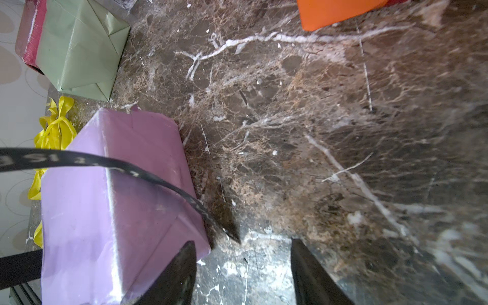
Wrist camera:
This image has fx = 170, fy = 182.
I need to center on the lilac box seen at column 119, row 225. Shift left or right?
left
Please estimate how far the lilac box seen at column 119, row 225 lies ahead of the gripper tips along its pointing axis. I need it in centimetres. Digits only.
1.5
